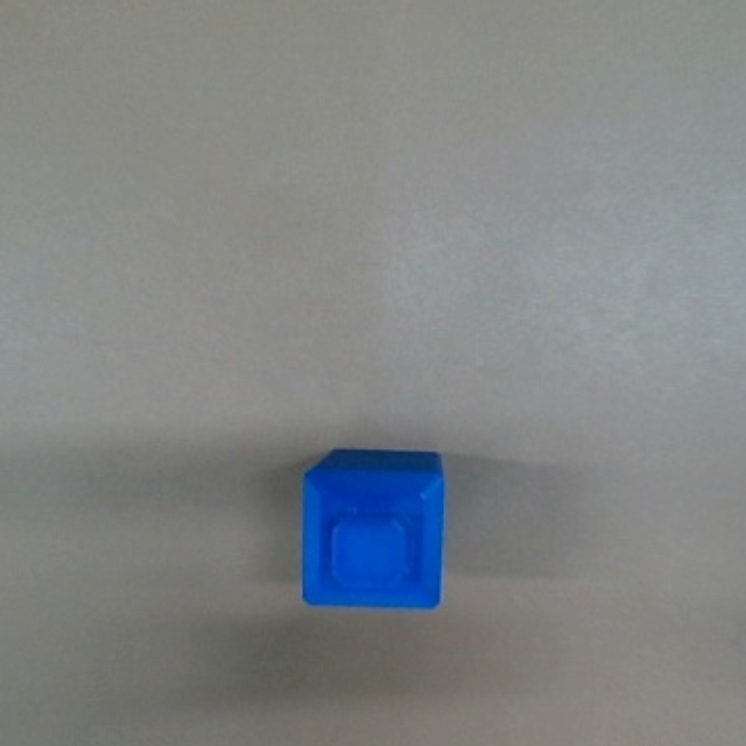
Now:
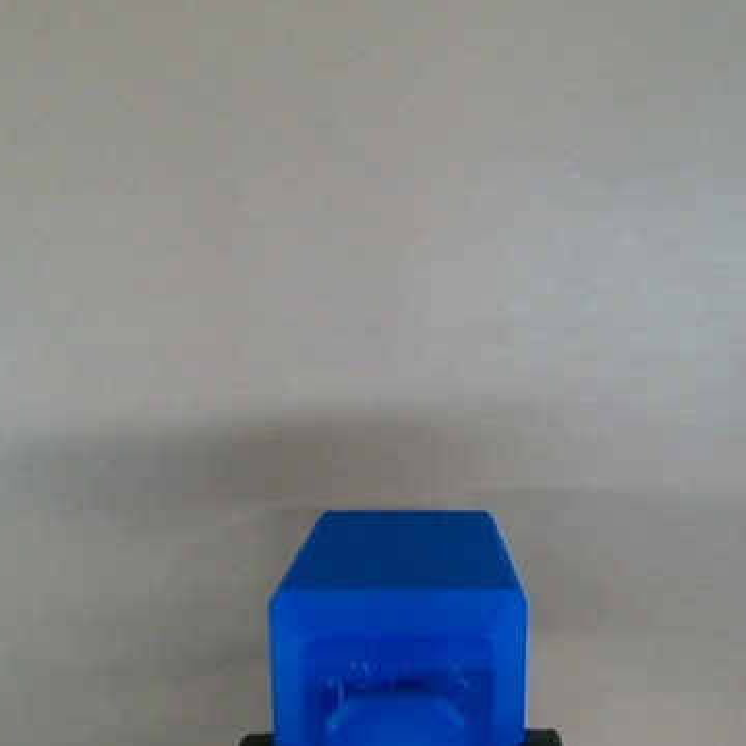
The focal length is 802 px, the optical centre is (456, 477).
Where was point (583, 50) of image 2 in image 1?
out of view
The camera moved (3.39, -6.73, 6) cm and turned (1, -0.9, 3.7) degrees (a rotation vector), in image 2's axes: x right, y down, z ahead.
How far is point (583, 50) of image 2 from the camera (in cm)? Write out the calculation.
Match in image 1: out of view, so can't triangulate
Estimated depth ≈ 24.1 cm
